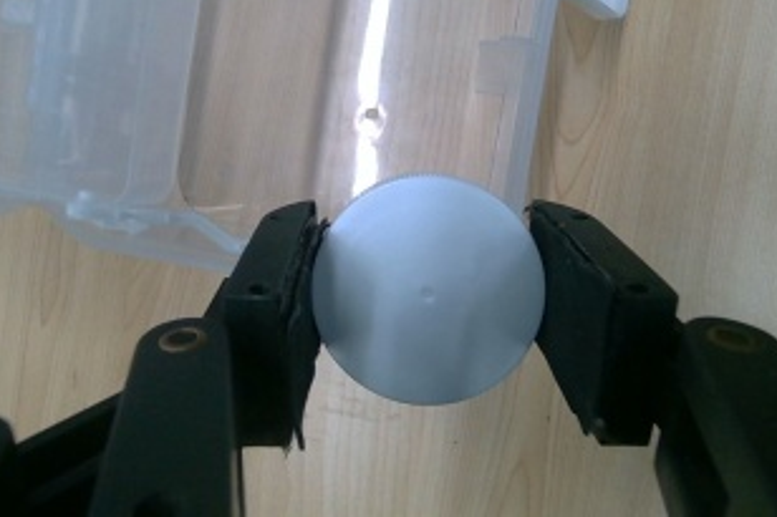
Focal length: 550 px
Q1. Need depth of the white ball at (427, 286) from the camera. Measure in mm.
A1. Approx. 89mm

Q2. Would a 90mm slot accommodate the white ball at (427, 286) widthwise?
A2. Yes

